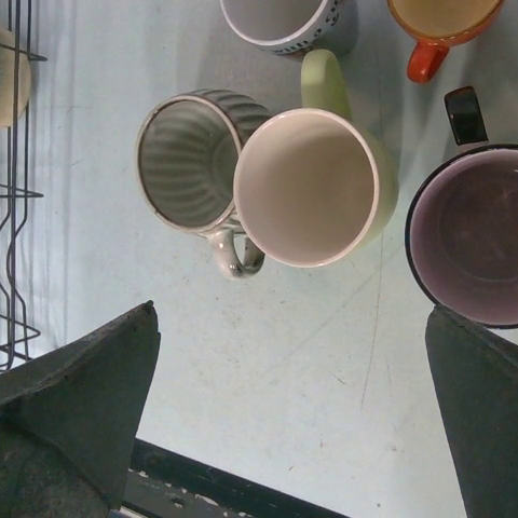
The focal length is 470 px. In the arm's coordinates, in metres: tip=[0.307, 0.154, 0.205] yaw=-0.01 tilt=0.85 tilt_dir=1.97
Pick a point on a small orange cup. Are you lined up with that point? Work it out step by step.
Small orange cup: pixel (442, 22)
Going straight down, the gripper lands at: (406, 249)
Offset right in the picture ~ 0.025 m
Offset up in the picture ~ 0.130 m
Picture right, in the arm's axes = (cos(yaw), sin(yaw)) = (cos(-0.01), sin(-0.01)) = (1.000, -0.010)
Picture up, in the arm's axes = (-sin(yaw), cos(yaw)) = (0.010, 1.000)
Move = offset right * picture right + offset up * picture up = 0.025 * (1.000, -0.010) + 0.130 * (0.010, 1.000) = (0.026, 0.130) m
New position = tip + move = (0.307, 0.154) + (0.026, 0.130) = (0.333, 0.284) m
Distance to move = sqrt(0.026**2 + 0.130**2) = 0.133 m
Lined up (within 0.02 m)? 0.133 >= 0.02, so no
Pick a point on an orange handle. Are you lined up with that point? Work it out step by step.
Orange handle: pixel (427, 58)
Going straight down, the gripper lands at: (406, 249)
Offset right in the picture ~ 0.018 m
Offset up in the picture ~ 0.113 m
Picture right, in the arm's axes = (cos(yaw), sin(yaw)) = (cos(-0.01), sin(-0.01)) = (1.000, -0.010)
Picture up, in the arm's axes = (-sin(yaw), cos(yaw)) = (0.010, 1.000)
Move = offset right * picture right + offset up * picture up = 0.018 * (1.000, -0.010) + 0.113 * (0.010, 1.000) = (0.019, 0.113) m
New position = tip + move = (0.307, 0.154) + (0.019, 0.113) = (0.326, 0.267) m
Distance to move = sqrt(0.019**2 + 0.113**2) = 0.115 m
Lined up (within 0.02 m)? 0.115 >= 0.02, so no
